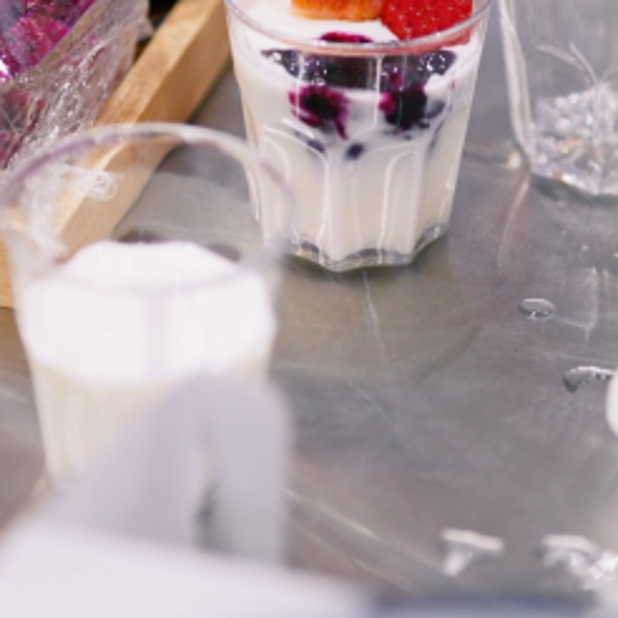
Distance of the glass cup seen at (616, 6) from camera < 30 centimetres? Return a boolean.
false
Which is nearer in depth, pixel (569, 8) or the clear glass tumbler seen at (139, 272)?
clear glass tumbler seen at (139, 272)
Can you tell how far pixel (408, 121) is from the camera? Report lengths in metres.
0.589
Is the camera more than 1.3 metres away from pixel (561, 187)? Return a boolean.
false
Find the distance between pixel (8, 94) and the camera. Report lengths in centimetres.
59.4
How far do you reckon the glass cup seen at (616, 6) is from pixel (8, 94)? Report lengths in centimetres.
17.5
